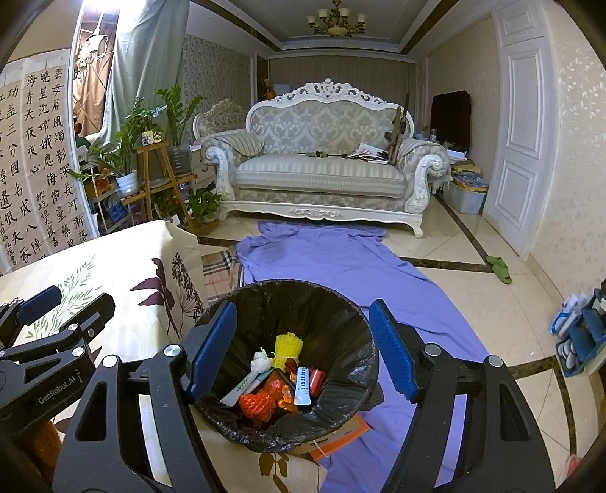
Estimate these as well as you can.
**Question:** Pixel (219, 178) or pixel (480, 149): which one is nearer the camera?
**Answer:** Pixel (219, 178).

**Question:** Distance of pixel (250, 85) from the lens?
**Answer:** 405 centimetres.

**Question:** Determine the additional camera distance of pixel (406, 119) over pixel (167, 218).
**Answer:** 34 centimetres.

